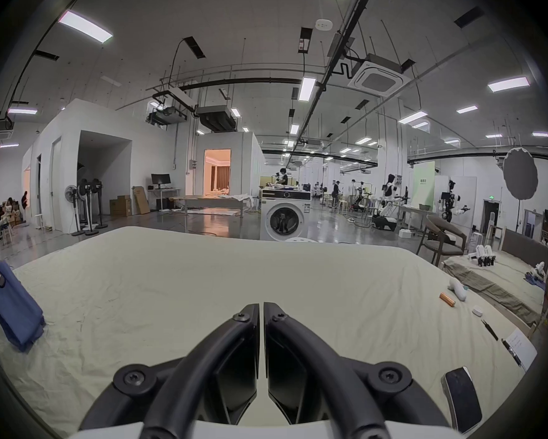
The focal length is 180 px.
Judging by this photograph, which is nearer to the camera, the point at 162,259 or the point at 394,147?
the point at 162,259

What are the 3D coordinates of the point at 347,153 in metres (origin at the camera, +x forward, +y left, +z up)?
(7.960, -3.646, 3.283)

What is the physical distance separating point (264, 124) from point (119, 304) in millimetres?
9815

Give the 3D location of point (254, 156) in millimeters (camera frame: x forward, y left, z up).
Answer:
(7331, 807, 2727)

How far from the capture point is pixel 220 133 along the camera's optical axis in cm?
655.5

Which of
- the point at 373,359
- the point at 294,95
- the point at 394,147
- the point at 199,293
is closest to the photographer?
the point at 373,359

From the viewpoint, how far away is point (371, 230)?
421.6 cm

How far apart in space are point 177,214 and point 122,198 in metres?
1.897

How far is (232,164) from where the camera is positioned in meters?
6.811

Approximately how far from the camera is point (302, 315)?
0.399m

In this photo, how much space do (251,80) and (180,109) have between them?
11.495 ft

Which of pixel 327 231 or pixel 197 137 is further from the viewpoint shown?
pixel 197 137

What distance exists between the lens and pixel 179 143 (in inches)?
230.96

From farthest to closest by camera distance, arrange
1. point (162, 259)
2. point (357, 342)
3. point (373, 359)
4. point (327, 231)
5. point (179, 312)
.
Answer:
point (327, 231) > point (162, 259) > point (179, 312) > point (357, 342) > point (373, 359)

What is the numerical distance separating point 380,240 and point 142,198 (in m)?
6.657

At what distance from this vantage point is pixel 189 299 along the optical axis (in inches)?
16.25

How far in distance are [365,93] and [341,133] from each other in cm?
243.8

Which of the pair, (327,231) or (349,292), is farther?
(327,231)

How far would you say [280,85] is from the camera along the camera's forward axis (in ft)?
20.046

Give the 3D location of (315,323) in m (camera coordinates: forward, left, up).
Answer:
(0.367, -0.101, -0.245)

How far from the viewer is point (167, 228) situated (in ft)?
10.791

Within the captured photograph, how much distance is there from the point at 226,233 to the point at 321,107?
7.957 metres

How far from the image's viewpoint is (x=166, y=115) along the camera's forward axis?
4720 millimetres
